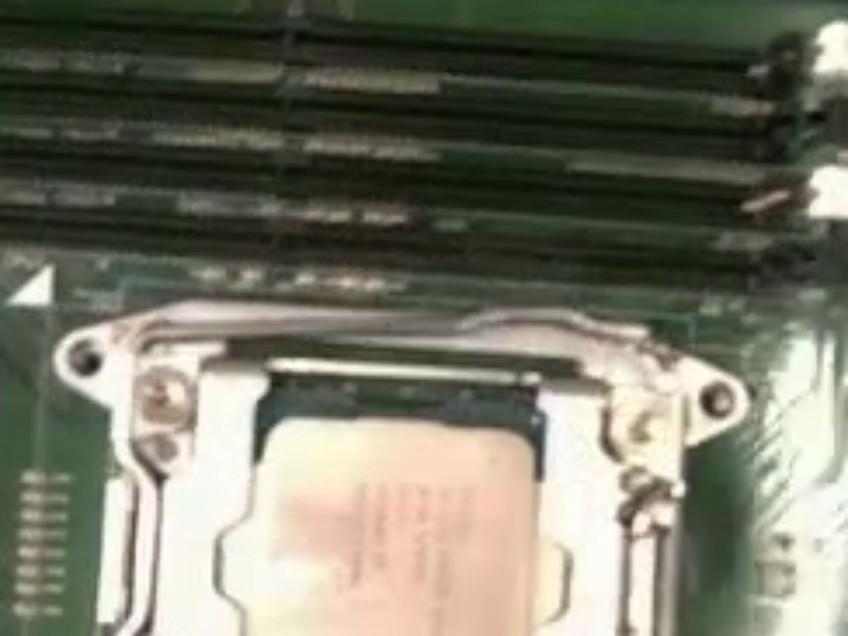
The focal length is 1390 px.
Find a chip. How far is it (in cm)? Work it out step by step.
Location: (384, 564)
Edge pixels: (224, 573), (536, 573)
Apparent size = 536 - 224 = 312 px
True size ≈ 4.5 cm
Depth = focal length × true size / apparent size = 1390 × 4.5 / 312 = 20.0 cm
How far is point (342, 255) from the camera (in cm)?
20.6
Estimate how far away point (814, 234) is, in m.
0.195
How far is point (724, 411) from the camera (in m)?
0.206
